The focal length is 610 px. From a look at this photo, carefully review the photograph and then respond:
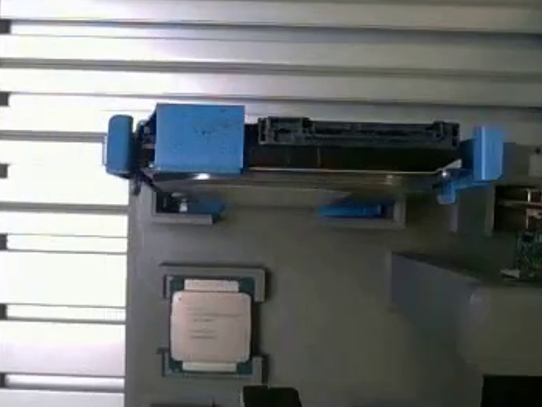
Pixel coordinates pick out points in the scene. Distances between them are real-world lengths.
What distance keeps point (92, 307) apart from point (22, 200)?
7.1cm

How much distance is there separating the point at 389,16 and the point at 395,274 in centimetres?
14.0

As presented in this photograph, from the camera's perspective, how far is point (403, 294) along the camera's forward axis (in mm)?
304

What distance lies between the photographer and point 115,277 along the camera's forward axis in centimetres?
33.2

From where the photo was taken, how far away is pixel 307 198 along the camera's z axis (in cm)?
33.2

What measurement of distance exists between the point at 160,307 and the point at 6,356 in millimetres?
94

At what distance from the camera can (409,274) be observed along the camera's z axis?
296 millimetres

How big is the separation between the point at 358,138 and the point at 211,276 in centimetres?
15.7

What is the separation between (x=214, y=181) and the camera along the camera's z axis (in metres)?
0.202

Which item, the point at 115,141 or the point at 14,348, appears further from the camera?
the point at 14,348

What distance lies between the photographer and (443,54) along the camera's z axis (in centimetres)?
34.5

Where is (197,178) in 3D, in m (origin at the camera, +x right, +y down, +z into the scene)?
(-0.023, -0.008, 0.192)

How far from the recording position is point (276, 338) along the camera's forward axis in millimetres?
330

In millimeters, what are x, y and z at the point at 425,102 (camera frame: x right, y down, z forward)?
(83, -55, 344)

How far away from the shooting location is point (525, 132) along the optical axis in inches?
13.70

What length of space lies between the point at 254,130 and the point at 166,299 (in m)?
0.160

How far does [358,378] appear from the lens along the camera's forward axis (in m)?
0.333

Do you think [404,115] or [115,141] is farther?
[404,115]

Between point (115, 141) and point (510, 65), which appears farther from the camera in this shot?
point (510, 65)

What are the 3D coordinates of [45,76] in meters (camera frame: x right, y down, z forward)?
(-0.125, -0.070, 0.332)

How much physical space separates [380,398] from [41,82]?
0.836ft
